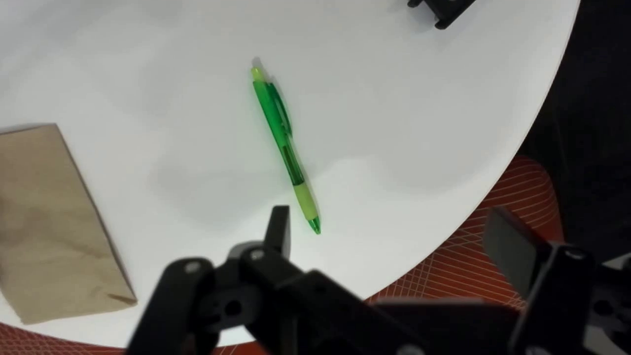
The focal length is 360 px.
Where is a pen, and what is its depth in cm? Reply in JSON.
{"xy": [284, 146], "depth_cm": 26.3}
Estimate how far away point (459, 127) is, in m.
0.271
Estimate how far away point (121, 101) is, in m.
0.250
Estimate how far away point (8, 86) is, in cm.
24.3
